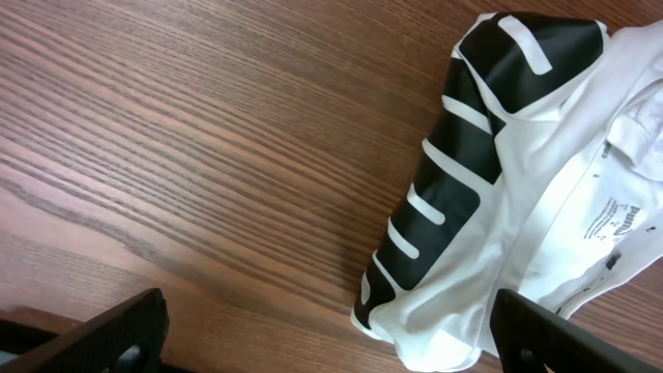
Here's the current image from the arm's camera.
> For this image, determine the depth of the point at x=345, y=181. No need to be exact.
About 24 centimeters.
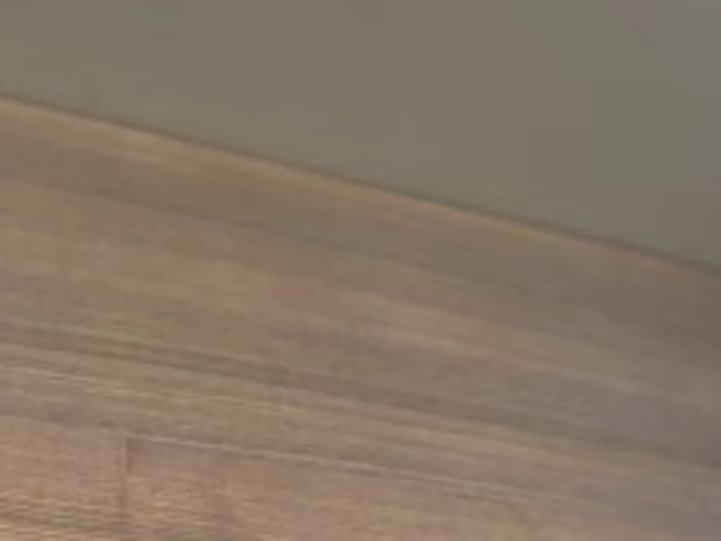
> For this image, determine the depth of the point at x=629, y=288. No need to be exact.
About 69 centimeters.
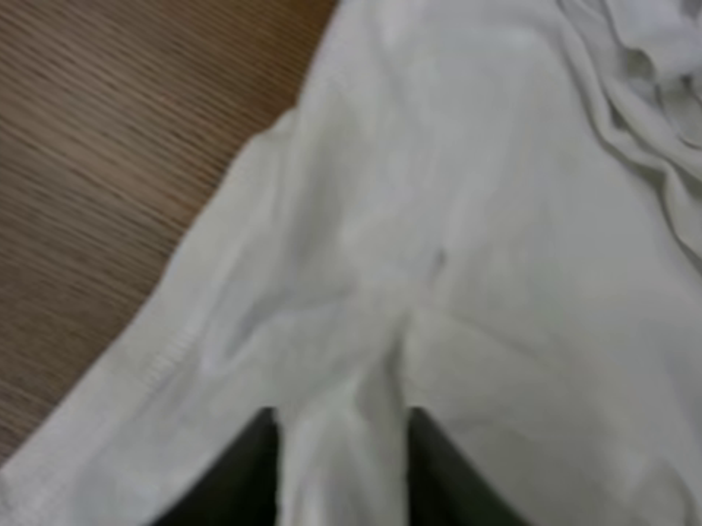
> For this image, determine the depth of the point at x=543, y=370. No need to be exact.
About 15 centimeters.
